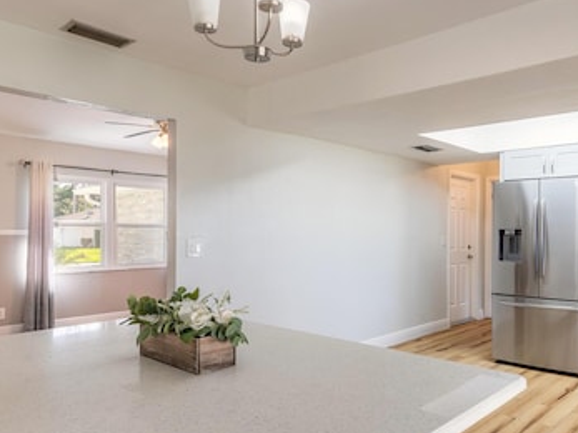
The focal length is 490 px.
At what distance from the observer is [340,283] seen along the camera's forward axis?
4.39m

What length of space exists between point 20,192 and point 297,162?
351cm

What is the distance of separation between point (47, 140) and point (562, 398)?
585 cm

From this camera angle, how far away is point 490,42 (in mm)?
2287

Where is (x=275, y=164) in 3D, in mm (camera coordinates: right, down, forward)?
(-80, -409, 3911)

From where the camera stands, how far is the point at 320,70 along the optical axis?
10.4 feet

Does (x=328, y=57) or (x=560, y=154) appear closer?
(x=328, y=57)

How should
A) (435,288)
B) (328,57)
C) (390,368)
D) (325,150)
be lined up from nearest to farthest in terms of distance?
(390,368)
(328,57)
(325,150)
(435,288)

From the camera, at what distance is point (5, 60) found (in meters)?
2.73

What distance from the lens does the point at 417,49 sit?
2624 mm

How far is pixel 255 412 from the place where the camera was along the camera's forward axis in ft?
3.37

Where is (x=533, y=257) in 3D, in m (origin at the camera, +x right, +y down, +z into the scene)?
(2.11, 0.35, 3.95)

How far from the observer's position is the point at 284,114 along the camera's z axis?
11.3ft

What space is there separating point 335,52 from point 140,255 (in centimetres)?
476

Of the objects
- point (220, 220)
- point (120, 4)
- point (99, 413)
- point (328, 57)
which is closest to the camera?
point (99, 413)

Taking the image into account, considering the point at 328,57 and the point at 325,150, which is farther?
the point at 325,150

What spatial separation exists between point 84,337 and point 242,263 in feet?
6.28

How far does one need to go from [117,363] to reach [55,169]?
17.1ft

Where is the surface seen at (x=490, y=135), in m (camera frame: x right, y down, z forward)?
(1.91, -0.76, 4.41)

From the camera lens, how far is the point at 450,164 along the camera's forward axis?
17.9ft

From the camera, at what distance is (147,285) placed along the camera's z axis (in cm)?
684

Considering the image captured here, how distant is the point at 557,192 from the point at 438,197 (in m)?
1.75

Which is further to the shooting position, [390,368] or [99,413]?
[390,368]
